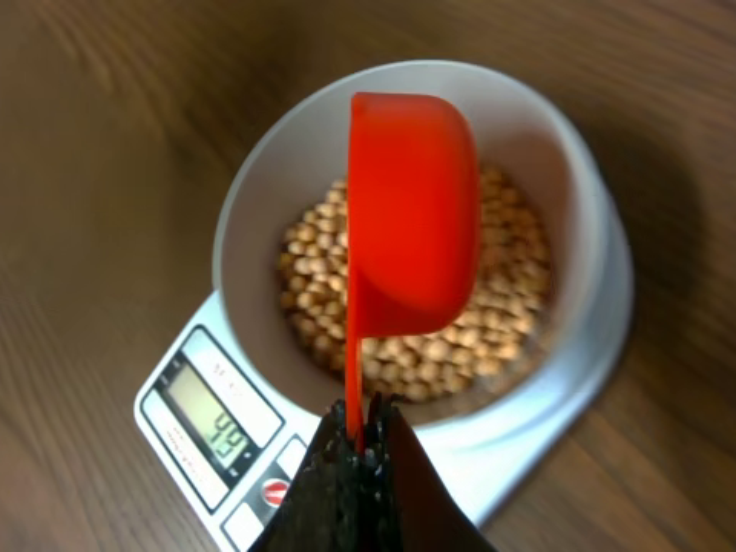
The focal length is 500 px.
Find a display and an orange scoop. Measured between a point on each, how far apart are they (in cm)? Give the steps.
Display: at (223, 436), depth ≈ 22.4 cm
Orange scoop: at (413, 178), depth ≈ 10.5 cm
Gap in the image plane ≈ 11.7 cm
Depth gap = 22.4 - 10.5 = 11.9 cm
Total distance = sqrt(gap in the image plane^2 + depth gap^2) = sqrt(11.7^2 + 11.9^2) = 16.7 cm
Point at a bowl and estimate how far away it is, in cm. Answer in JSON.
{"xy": [526, 138], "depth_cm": 15.6}
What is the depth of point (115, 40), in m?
0.367
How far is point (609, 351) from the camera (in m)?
0.176
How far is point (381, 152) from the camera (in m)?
0.105
